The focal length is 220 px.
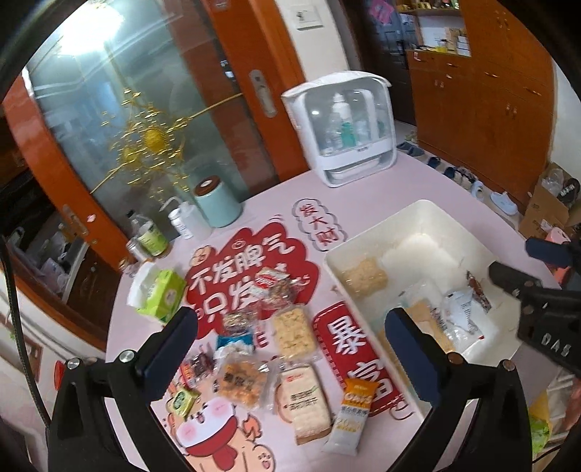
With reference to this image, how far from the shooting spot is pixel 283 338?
1.128ft

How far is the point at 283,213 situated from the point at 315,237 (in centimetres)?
14.1

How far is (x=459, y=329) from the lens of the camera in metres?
0.229

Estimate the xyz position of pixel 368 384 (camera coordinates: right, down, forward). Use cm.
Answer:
(11.6, 20.2, 26.7)

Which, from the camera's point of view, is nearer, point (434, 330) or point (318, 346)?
point (434, 330)

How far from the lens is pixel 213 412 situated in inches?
12.02

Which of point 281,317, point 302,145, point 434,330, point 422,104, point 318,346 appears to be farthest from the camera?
point 422,104

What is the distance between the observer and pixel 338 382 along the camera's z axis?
29.4 cm

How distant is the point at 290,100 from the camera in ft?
1.532

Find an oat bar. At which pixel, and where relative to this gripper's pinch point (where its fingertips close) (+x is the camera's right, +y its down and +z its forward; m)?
(350,414), offset (0.087, 0.202, 0.110)

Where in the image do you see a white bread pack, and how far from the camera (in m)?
(303, 399), 0.280 m

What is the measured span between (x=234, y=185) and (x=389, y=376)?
2.308ft

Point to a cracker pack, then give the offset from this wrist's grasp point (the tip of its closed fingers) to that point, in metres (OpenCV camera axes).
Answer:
(292,332), offset (0.007, 0.106, 0.219)

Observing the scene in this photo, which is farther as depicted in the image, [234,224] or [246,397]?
[234,224]

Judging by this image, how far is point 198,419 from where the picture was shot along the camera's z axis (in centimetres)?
29.8

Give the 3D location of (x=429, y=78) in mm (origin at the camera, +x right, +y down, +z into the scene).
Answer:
(1202, -1428, 1207)

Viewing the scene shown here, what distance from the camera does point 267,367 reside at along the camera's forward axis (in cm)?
31.9

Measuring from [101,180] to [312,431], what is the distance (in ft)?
2.813

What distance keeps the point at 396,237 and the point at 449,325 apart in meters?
0.205

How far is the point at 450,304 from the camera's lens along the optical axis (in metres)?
0.267

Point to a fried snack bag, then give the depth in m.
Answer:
(241, 381), 0.298 m
